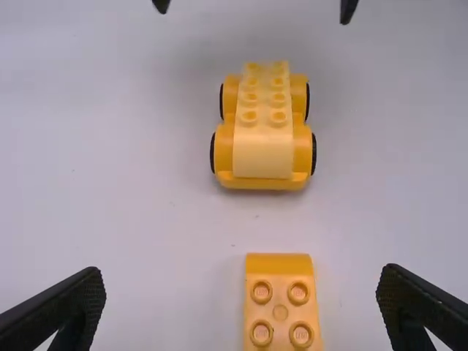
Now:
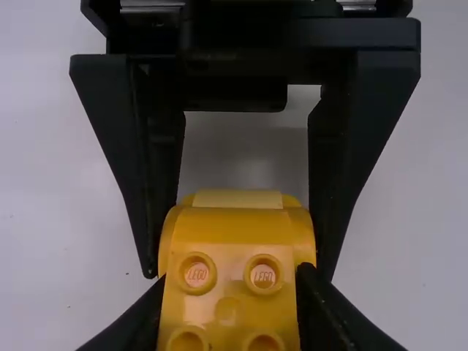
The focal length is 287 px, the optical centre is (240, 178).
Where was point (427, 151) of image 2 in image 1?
[408, 76]
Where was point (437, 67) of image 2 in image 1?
[413, 35]
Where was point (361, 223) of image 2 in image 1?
[367, 111]
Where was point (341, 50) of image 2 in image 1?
out of view
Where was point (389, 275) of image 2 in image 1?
[386, 134]
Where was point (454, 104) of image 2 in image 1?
[425, 53]
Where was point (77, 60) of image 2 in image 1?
moved
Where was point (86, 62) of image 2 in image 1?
moved
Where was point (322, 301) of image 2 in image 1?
on the gripper
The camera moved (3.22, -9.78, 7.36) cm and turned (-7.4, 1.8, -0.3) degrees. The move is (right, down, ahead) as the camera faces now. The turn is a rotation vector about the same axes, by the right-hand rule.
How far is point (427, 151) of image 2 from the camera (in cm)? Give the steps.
In image 1: (408, 76)
Lens distortion: small
Without the rotation = (408, 76) rotated by (7.4, -1.8, 0.3) degrees = (406, 35)
Shift in y = 35 - 151 = -116 px
Pixels from centre = 35 - 178 = -143 px
Depth = (focal length * move down - pixels from centre * move ahead) / shift = (287 * (-9.78) - (-143) * 7.36) / (-116) = (-2806.86 - (-1052.48)) / (-116) = -1754.38 / (-116) = 15.1 cm
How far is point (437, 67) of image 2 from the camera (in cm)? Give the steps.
In image 1: (413, 35)
Lens distortion: small
Without the rotation = (413, 35) rotated by (7.4, -1.8, 0.3) degrees = (414, -10)
Shift in y = -10 - 67 = -77 px
Pixels from centre = -10 - 178 = -188 px
Depth = (focal length * move down - pixels from centre * move ahead) / shift = (287 * (-9.78) - (-188) * 7.36) / (-77) = (-2806.86 - (-1383.68)) / (-77) = -1423.18 / (-77) = 18.5 cm
